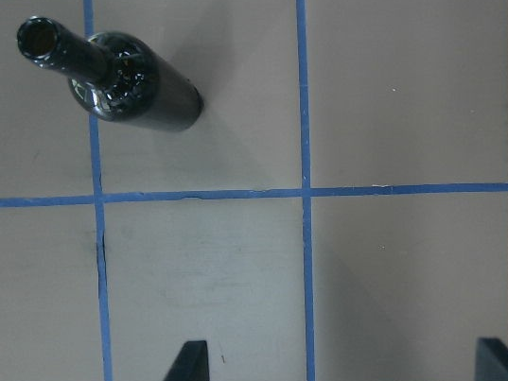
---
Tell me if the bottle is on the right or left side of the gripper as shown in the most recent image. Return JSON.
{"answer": "left"}
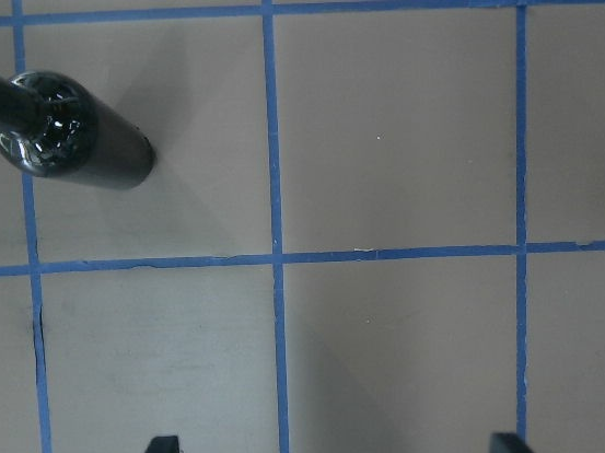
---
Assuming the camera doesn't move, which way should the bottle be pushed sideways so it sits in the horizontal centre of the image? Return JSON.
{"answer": "right"}
